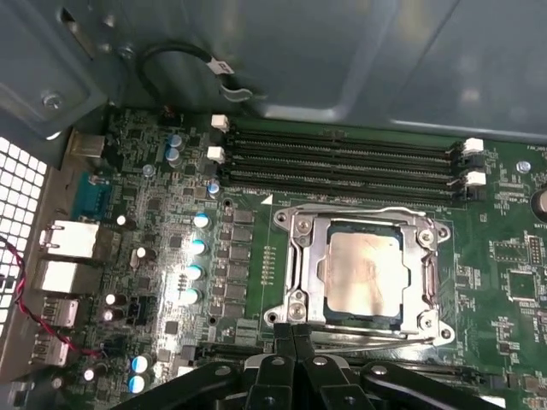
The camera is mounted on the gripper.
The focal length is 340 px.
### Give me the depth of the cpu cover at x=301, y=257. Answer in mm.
186mm

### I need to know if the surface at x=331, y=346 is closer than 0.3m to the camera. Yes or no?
Yes

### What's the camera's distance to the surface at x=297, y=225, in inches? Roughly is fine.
7in

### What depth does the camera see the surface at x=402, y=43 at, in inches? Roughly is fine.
6in

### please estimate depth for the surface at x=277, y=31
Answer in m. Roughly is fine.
0.15m

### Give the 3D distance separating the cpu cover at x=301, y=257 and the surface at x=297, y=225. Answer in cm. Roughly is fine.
2cm

